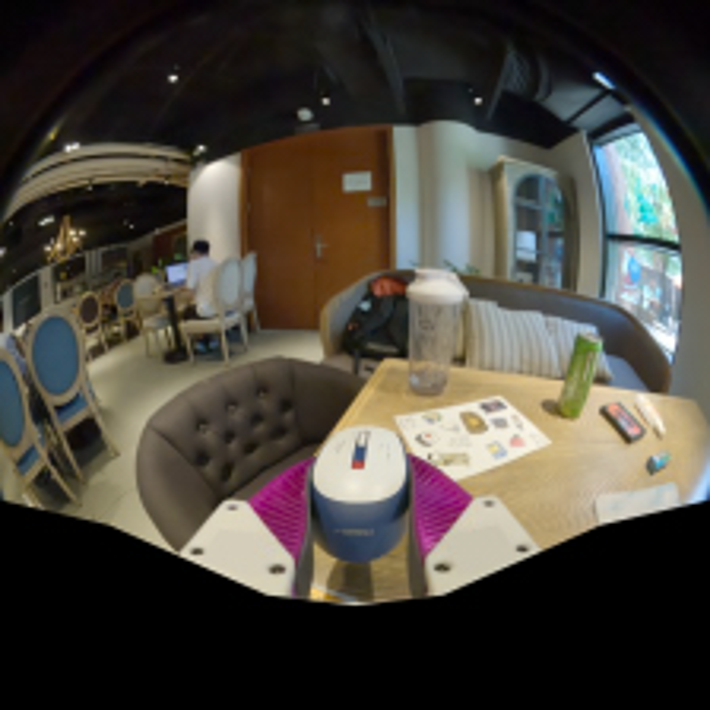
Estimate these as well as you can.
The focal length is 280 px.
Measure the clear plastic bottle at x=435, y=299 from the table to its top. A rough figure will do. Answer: Its top is 8 inches up.
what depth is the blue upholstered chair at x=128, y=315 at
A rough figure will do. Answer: It's 129 inches away.
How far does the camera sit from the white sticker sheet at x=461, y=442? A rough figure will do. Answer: Around 14 inches.
